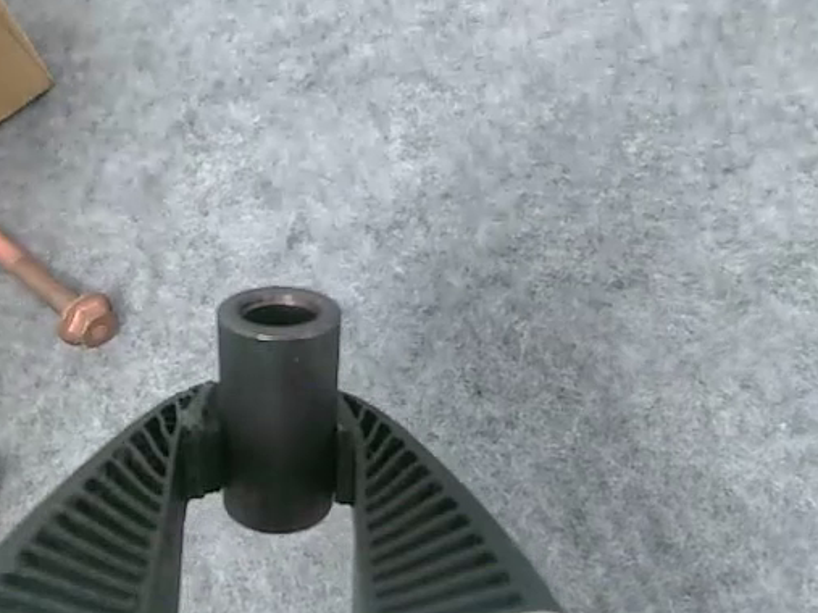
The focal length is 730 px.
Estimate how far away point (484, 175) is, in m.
0.259
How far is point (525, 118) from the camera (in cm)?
26.5
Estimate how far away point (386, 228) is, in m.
0.257
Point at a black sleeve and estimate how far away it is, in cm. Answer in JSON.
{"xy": [278, 378], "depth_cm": 10.0}
